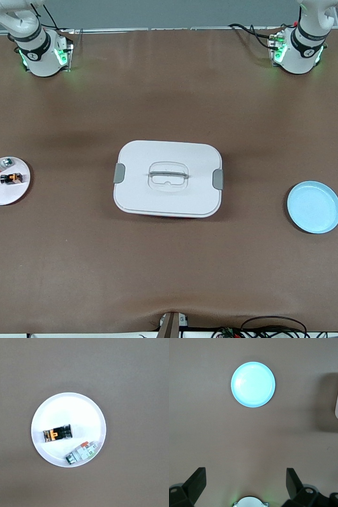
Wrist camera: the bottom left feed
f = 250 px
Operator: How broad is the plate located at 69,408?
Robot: 18.5 centimeters
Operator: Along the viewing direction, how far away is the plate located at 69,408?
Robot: 61.3 centimeters
